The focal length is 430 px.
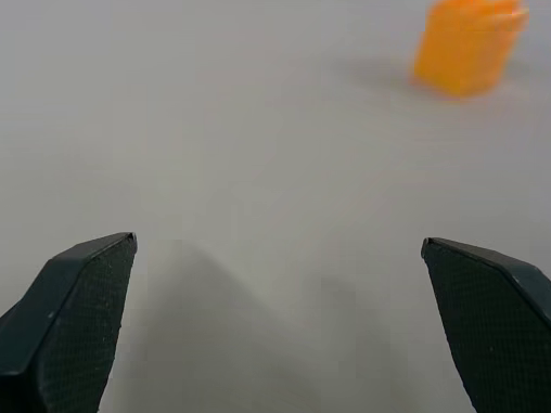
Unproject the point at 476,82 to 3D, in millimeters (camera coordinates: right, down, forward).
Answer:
(98, -60, 215)

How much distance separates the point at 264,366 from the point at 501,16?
0.608ft

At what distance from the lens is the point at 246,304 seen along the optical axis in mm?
115

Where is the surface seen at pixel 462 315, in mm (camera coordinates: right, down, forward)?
(36, 21, 84)

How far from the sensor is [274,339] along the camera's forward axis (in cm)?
10.8

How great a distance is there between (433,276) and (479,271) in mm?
20

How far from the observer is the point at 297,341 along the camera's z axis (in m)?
0.11

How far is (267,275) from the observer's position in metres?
0.12

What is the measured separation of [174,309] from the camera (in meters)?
0.11

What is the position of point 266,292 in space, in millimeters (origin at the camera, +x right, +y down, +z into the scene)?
(-3, 24, 118)

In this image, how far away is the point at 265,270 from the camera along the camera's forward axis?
124 mm

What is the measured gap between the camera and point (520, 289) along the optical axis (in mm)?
67

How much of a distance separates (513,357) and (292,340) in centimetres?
5.1

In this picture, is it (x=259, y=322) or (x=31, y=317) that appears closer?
(x=31, y=317)

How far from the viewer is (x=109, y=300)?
0.265 ft

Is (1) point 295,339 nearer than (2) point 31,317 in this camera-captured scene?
No

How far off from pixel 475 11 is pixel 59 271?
0.682ft

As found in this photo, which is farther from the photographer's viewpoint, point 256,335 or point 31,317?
point 256,335

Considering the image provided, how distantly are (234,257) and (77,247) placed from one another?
2.10 inches

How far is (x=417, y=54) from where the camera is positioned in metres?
0.25
